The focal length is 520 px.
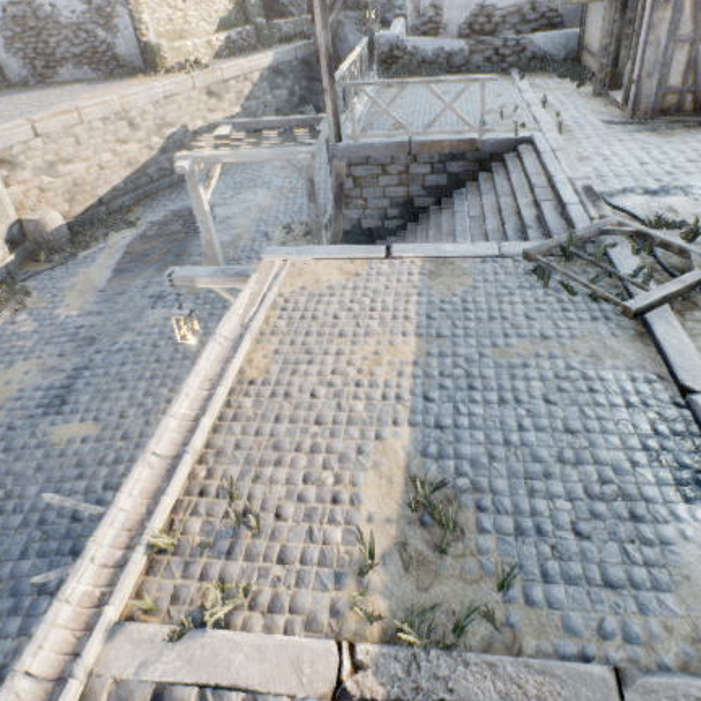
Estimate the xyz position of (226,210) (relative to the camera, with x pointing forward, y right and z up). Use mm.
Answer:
(16521, -3995, 4621)

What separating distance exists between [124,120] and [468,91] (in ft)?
36.7

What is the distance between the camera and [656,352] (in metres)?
4.64

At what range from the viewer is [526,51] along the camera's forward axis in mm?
13939

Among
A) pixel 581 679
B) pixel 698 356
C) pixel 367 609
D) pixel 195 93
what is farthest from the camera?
pixel 195 93

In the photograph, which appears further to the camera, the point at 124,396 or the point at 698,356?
the point at 124,396

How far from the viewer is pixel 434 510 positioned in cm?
348

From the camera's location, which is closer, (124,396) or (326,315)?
(326,315)

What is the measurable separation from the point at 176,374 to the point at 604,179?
27.5 ft

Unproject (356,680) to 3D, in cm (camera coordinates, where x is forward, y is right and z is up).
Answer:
(295, 4, -171)

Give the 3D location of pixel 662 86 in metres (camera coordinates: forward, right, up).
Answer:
(9.12, 5.93, 5.02)

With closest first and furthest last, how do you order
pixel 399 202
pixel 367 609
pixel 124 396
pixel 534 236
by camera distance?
pixel 367 609, pixel 534 236, pixel 124 396, pixel 399 202

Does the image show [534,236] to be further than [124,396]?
No

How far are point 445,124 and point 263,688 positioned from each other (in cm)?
1056

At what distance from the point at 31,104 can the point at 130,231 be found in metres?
5.94

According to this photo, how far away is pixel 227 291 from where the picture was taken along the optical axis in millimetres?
7416

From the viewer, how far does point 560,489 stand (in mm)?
3706

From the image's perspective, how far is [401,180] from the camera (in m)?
10.6

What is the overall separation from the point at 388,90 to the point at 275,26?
13589 millimetres

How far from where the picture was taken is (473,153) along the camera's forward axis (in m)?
10.0

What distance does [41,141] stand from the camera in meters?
14.8

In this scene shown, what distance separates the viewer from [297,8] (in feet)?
83.5

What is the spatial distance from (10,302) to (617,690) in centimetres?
1461
